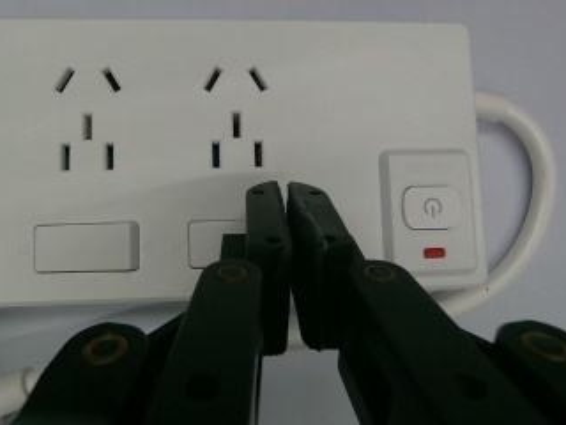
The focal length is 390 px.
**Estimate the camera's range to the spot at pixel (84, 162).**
About 0.108 m.

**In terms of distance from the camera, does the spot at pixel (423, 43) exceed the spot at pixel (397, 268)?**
Yes.

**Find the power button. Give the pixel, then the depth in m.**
(432, 209), 0.119 m

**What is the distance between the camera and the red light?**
About 0.119 m.

